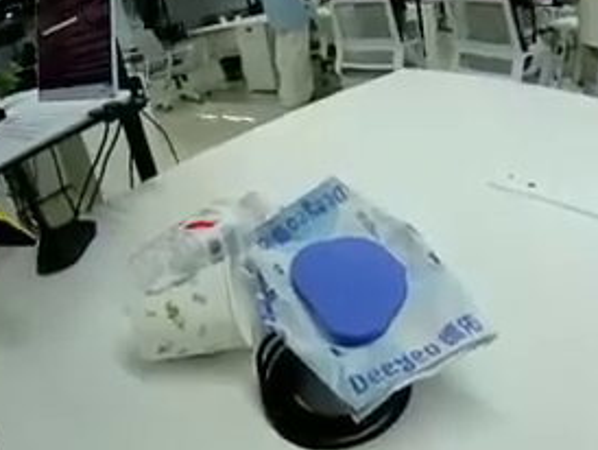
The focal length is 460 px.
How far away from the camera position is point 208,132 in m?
3.51

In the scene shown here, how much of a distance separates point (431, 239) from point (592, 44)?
251.7 cm

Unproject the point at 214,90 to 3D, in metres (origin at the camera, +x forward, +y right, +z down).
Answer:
(4.904, -0.892, -1.509)

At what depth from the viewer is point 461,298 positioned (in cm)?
28.2

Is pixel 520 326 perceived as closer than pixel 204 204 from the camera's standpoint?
Yes

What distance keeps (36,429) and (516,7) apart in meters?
2.87

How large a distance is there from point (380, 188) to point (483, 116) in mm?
355

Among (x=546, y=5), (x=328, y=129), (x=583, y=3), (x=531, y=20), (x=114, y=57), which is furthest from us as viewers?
(x=546, y=5)

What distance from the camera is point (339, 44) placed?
3058 millimetres

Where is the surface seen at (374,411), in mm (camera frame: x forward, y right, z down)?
(269, 50, 115)

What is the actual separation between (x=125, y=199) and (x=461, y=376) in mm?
538

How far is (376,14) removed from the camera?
2.76 metres

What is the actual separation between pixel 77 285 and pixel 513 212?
492 millimetres

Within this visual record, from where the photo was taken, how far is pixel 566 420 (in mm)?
243

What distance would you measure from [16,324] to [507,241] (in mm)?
514

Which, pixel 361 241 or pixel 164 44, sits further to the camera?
pixel 164 44

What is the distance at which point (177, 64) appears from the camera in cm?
470.3

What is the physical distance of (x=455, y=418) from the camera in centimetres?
26.3

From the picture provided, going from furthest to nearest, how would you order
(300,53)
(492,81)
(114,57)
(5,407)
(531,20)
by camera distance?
1. (300,53)
2. (531,20)
3. (492,81)
4. (114,57)
5. (5,407)

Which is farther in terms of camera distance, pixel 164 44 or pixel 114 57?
pixel 164 44

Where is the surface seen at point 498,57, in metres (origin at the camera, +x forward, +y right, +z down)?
(2.369, 1.170, -0.986)

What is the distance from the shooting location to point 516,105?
32.60 inches

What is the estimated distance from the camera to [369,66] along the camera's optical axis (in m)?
2.98
